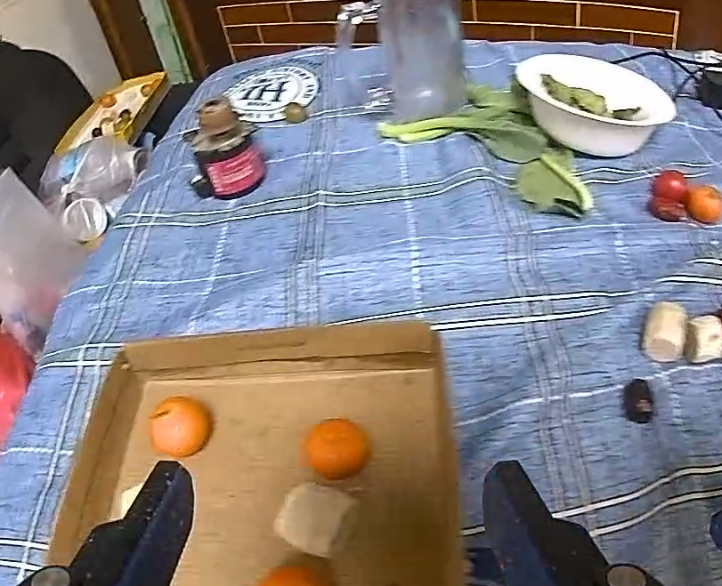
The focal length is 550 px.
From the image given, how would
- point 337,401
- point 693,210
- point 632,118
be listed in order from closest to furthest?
point 337,401 < point 693,210 < point 632,118

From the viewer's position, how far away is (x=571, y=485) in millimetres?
263

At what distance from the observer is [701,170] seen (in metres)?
0.43

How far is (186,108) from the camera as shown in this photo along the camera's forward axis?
62.7 centimetres

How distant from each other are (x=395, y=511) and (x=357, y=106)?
0.43 metres

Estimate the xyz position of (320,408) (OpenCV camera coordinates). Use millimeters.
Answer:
(-23, 68, 317)

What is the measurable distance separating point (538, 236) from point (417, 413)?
16.4 centimetres

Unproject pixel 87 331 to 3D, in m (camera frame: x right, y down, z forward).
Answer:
(-0.208, 0.027, 0.381)

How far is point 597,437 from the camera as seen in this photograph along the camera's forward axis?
0.919ft

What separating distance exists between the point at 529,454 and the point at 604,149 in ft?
0.95

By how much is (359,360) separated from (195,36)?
1166 millimetres

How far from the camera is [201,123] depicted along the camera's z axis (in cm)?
43.1

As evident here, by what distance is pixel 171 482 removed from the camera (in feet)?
0.35

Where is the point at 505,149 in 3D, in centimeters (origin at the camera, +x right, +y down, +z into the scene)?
(13.0, -13.0, 47.1)

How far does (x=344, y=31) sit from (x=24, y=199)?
57.4 cm

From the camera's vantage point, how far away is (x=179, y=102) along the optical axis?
113.2cm

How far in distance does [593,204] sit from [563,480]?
0.24m

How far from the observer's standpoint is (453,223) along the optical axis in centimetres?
41.1

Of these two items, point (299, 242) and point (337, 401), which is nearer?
point (337, 401)

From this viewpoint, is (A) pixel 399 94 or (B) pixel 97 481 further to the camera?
(A) pixel 399 94

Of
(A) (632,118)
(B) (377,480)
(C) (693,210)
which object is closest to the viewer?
(B) (377,480)

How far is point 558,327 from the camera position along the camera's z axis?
1.093 ft

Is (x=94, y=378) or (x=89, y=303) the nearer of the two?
(x=94, y=378)
